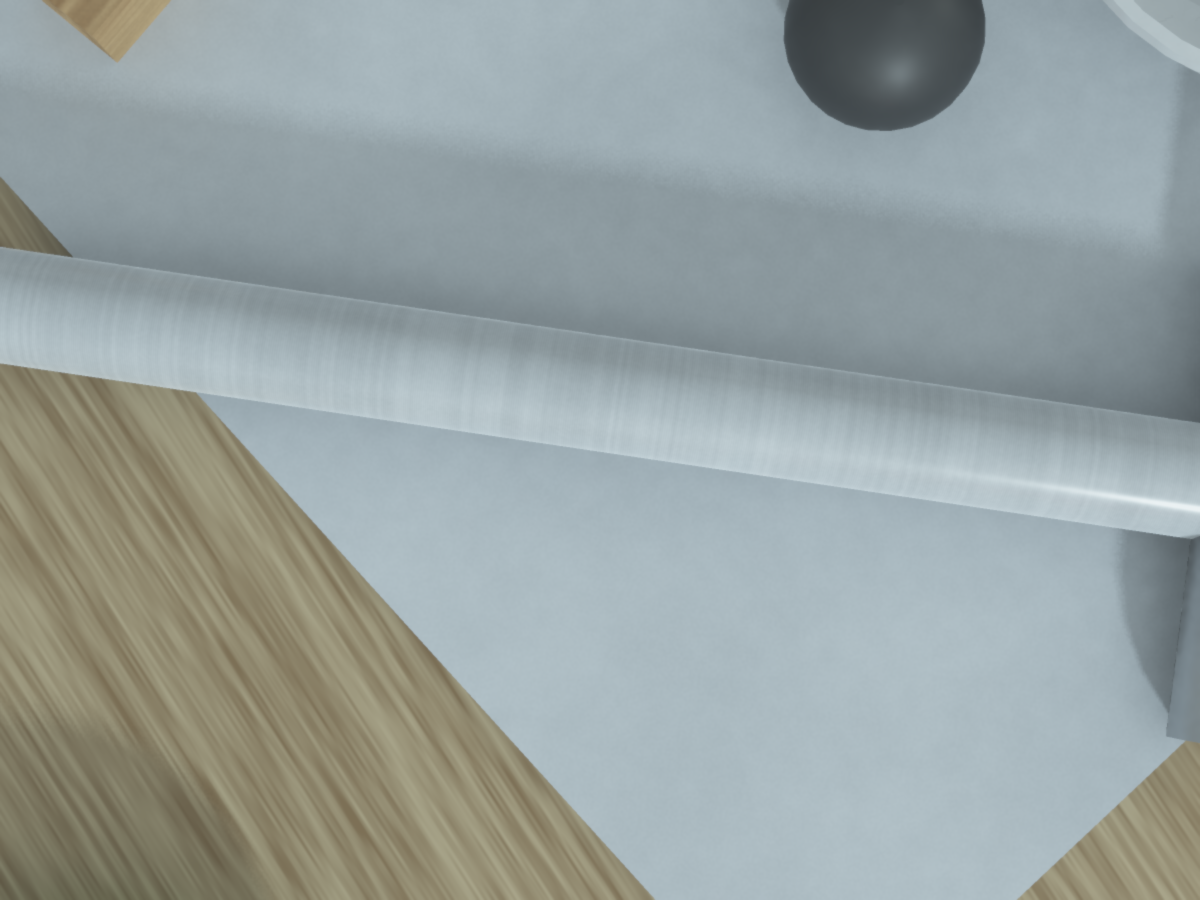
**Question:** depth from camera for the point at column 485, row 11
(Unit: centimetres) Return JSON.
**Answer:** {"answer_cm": 44.3}

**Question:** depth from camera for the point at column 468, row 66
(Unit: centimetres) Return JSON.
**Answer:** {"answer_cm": 44.2}

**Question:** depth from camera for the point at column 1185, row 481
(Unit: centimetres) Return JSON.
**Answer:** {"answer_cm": 41.0}

